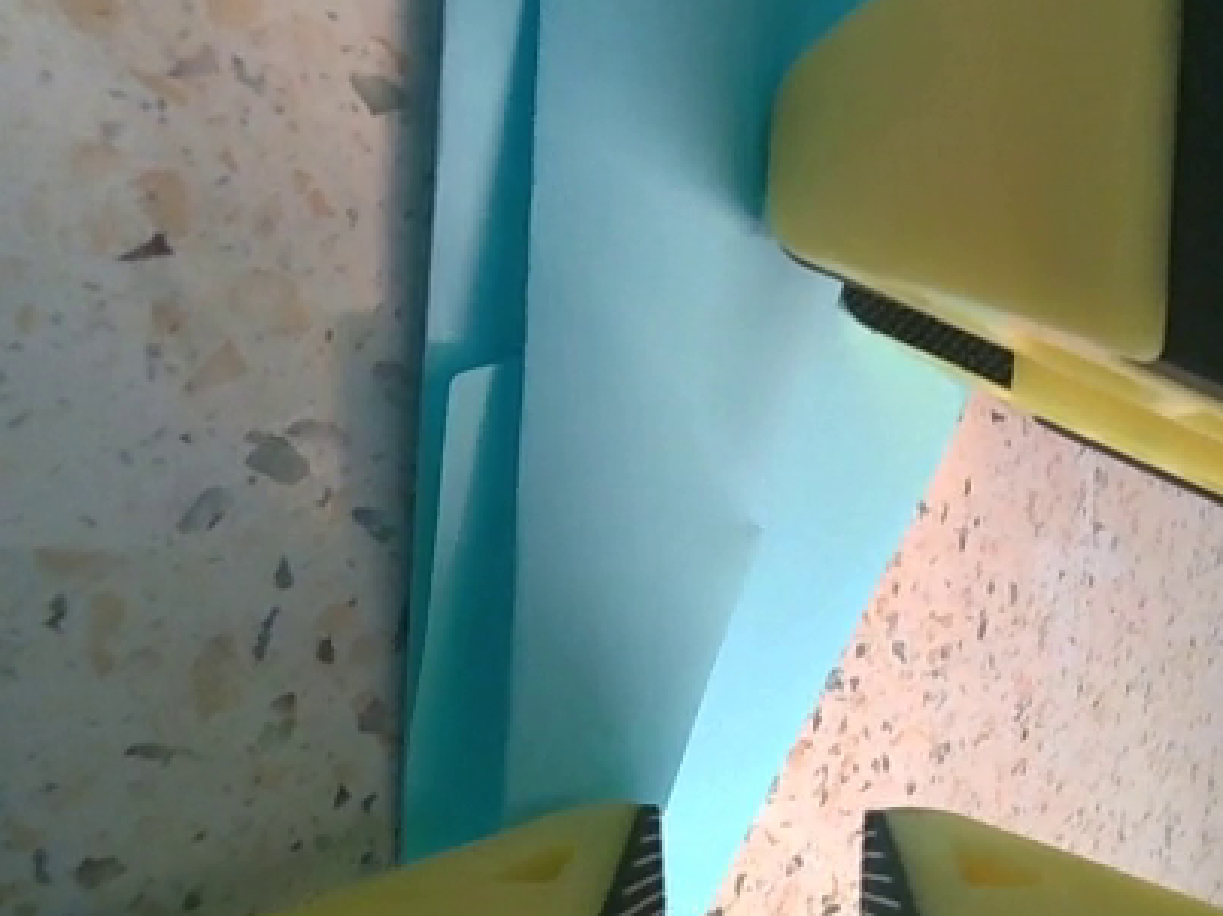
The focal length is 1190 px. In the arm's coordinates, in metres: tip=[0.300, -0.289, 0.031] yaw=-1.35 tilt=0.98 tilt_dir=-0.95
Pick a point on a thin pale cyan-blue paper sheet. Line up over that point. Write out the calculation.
Thin pale cyan-blue paper sheet: at (681, 459)
Going straight down, the gripper lands at: (576, 788)
Gap right in the image ≈ 0.013 m
Gap up in the image ≈ 0.028 m
Image right, in the arm's axes = (cos(yaw), sin(yaw)) = (cos(-1.35), sin(-1.35)) = (0.219, -0.976)
Image up, in the arm's axes = (-sin(yaw), cos(yaw)) = (0.976, 0.219)
Move = gap right · image right + gap up · image up = 0.013 · (0.219, -0.976) + 0.028 · (0.976, 0.219) = (0.030, -0.007) m
Target = tip + move = (0.300, -0.289) + (0.030, -0.007) = (0.330, -0.296) m
Distance to move = √(0.030² + (-0.007)²) = 0.031 m
Lined up already (within 0.02 m)? 0.031 ≥ 0.02, so no
